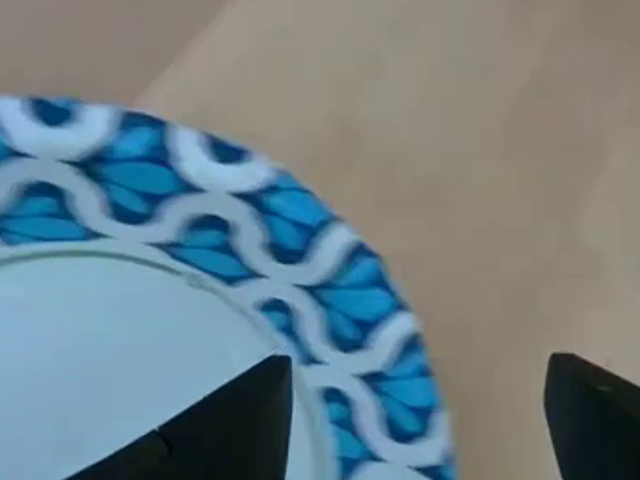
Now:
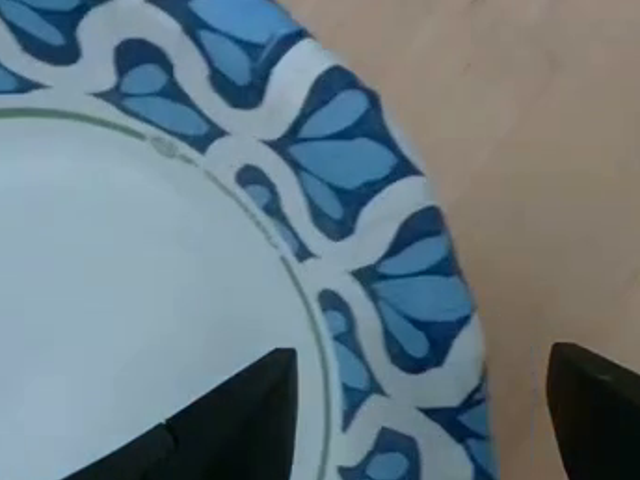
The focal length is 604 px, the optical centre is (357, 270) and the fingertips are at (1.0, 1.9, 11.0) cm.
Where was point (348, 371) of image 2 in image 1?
[343, 446]
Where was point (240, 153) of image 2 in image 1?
[270, 290]
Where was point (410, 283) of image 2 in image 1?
[405, 382]
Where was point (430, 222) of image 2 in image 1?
[415, 341]
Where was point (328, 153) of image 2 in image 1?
[351, 296]
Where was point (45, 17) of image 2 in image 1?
[141, 197]
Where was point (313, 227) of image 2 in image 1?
[327, 344]
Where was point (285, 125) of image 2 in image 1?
[317, 276]
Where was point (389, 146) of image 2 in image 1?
[388, 291]
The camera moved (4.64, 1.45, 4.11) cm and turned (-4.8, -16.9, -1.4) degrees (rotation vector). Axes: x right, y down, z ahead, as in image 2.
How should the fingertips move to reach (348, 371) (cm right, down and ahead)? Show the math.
Match in image 1: (343, 446)
Lens distortion: small
Corrected for the turn = (343, 446) rotated by (4.8, 16.9, 1.4) degrees = (520, 399)
Parallax in x = 520 − 348 = 172 px
Pixels from centre = 520 − 357 = 163 px
Depth = (focal length × move right − pixels from centre × move ahead) ÷ parallax = (604 × 4.64 − 163 × 4.11) ÷ 172 = (2802.56 − 669.93) ÷ 172 = 2132.63 ÷ 172 = 12.4 cm
Right of the camera = (x − centre x) × depth ÷ focal length = (348 − 357) × 12.4 ÷ 604 = -0.2 cm
Down from the camera = (y − centre y) × depth ÷ focal length = (371 − 270) × 12.4 ÷ 604 = 2.1 cm
From the fingertips = (right, down, depth) − fingertips = (-0.2, 2.1, 12.4) − (1.0, 1.9, 11.0) = (-1.2, 0.2, 1.4) cm
Would closing now pinch that exact spot? maybe
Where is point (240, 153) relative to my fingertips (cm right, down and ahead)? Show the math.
Match in image 1: (270, 290)
Lens distortion: small
Corrected for the turn = (270, 290) rotated by (4.8, 16.9, 1.4) degrees = (450, 239)
Parallax in x = 450 − 240 = 210 px
Pixels from centre = 450 − 357 = 93 px
Depth = (focal length × move right − pixels from centre × move ahead) ÷ parallax = (604 × 4.64 − 93 × 4.11) ÷ 210 = (2802.56 − 382.23) ÷ 210 = 2420.33 ÷ 210 = 11.5 cm
Right of the camera = (x − centre x) × depth ÷ focal length = (240 − 357) × 11.5 ÷ 604 = -2.2 cm
Down from the camera = (y − centre y) × depth ÷ focal length = (153 − 270) × 11.5 ÷ 604 = -2.2 cm
From the fingertips = (right, down, depth) − fingertips = (-2.2, -2.2, 11.5) − (1.0, 1.9, 11.0) = (-3.2, -4.1, 0.5) cm
Would closing now pinch that exact spot? no
